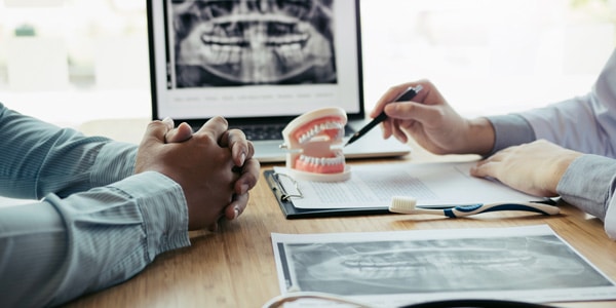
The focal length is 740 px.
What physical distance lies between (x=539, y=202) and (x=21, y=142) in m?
0.77

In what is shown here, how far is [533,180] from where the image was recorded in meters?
1.05

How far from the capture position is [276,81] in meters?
1.57

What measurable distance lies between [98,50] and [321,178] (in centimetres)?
224

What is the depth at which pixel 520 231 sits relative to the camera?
90 cm

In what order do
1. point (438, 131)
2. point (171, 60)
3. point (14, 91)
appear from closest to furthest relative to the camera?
1. point (438, 131)
2. point (171, 60)
3. point (14, 91)

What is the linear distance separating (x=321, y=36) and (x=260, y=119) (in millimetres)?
224

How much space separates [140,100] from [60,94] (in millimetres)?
343

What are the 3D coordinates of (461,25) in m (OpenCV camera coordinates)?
(0.73, -0.61, 3.53)

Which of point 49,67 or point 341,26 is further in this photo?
point 49,67

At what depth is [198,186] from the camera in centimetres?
90

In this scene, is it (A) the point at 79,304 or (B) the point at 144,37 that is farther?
(B) the point at 144,37

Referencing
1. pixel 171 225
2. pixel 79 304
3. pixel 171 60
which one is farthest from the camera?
pixel 171 60

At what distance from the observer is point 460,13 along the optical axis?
349cm

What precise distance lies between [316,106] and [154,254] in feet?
2.67

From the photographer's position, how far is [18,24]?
3.10m

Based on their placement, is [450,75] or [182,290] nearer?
[182,290]

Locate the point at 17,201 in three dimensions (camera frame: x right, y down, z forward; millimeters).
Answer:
(-826, 136, 2109)

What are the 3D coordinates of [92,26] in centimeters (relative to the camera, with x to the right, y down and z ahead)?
(-95, -57, 328)

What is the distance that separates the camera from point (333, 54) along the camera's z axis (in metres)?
1.59

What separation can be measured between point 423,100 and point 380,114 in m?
0.11

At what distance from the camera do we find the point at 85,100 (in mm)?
3197

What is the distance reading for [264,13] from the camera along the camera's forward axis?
5.22ft
